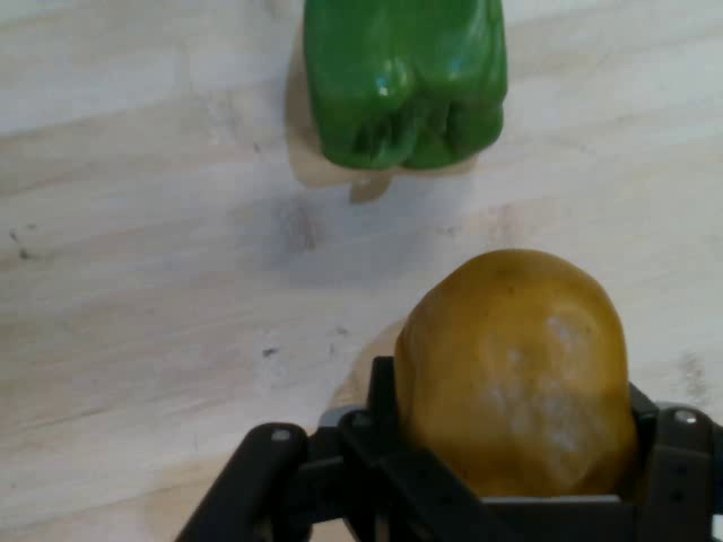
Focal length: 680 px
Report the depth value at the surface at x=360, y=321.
It's 25.9 centimeters away.
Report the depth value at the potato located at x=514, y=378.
It's 13.8 centimeters away.
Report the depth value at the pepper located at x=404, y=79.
It's 21.3 centimeters away.
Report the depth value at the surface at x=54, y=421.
It's 24.7 centimeters away.
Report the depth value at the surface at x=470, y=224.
It's 26.9 centimeters away.
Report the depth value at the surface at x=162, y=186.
It's 26.8 centimeters away.
